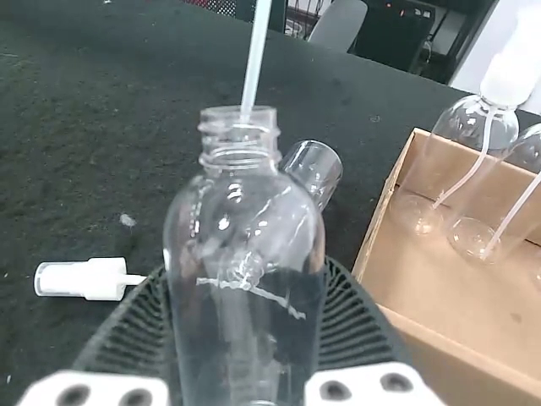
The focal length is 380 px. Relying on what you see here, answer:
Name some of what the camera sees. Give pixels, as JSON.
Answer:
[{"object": "open bottle", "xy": [241, 212]}]

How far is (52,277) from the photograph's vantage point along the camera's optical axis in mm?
205

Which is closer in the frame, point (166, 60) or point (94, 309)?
point (94, 309)

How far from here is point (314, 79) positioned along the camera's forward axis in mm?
421

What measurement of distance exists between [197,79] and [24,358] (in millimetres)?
275

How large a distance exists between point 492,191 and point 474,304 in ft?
0.261

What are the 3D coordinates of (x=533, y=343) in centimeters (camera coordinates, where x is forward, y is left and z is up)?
(24.3, -17.1, -9.3)

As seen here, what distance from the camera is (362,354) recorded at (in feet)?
0.343

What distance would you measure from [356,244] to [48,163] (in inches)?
9.26

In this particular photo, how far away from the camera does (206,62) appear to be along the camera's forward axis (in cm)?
40.1

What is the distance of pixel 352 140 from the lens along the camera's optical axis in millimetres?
363

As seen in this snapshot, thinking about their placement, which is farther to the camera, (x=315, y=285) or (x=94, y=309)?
(x=94, y=309)

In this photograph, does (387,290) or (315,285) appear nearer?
(315,285)

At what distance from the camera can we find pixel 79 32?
40.7cm

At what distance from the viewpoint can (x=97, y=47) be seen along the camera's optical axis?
0.393 metres

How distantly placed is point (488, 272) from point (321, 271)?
200 millimetres

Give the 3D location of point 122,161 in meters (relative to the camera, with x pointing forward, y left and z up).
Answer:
(0.294, 0.110, 0.028)

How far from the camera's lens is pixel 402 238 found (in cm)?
28.5
